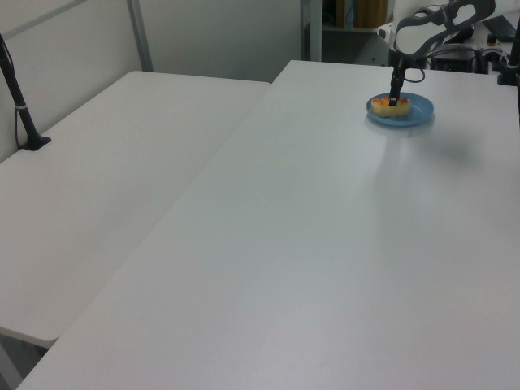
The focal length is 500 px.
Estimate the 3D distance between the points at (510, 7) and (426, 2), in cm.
23.6
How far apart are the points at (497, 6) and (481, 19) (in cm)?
3.7
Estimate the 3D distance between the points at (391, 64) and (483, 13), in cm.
35.9
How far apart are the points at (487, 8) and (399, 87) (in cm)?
37.1
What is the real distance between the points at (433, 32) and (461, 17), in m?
0.072
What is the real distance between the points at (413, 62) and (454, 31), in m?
0.268
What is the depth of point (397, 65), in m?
1.365
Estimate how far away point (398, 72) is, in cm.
138.0
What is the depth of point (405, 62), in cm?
135.2
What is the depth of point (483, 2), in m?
1.024
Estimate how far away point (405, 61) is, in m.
1.350
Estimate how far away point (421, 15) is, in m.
1.177
